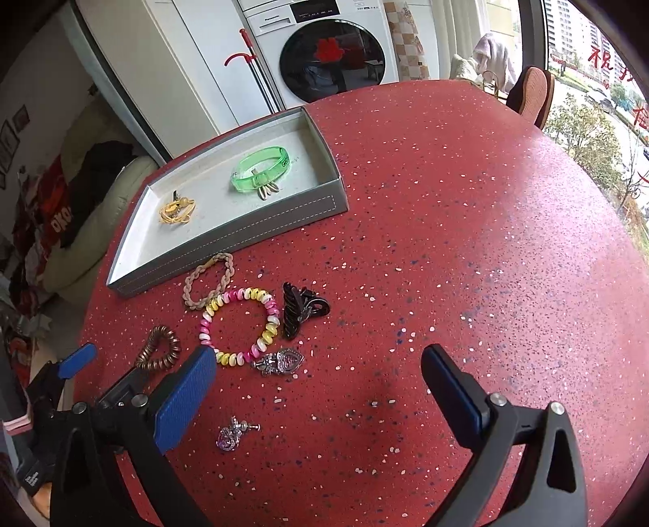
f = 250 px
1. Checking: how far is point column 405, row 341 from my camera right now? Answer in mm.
Around 145 millimeters
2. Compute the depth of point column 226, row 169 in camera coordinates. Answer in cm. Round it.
Around 32 centimeters
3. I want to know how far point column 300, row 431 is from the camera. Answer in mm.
Around 134 millimeters
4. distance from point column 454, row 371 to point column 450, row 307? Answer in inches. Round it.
Around 3 inches
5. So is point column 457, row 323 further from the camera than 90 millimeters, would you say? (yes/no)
Yes
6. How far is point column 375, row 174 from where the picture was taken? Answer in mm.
Around 230 millimeters
